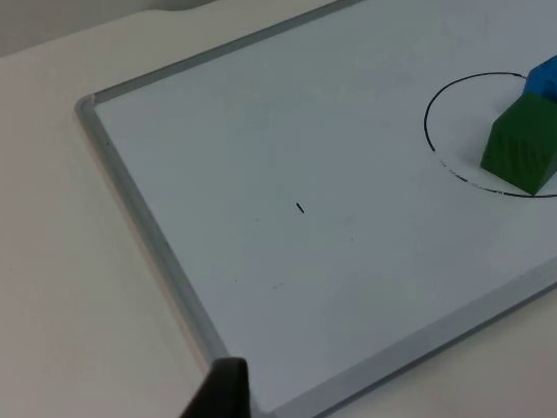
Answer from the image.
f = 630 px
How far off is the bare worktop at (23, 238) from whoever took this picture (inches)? 20 inches
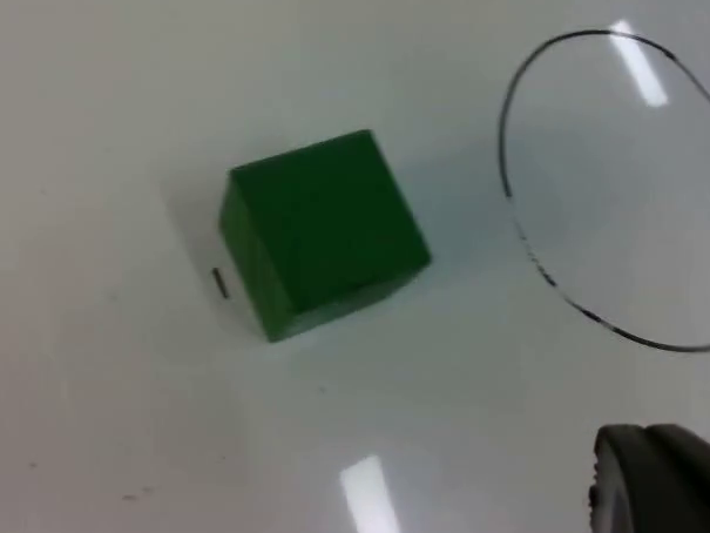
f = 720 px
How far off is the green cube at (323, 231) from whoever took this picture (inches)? 9 inches
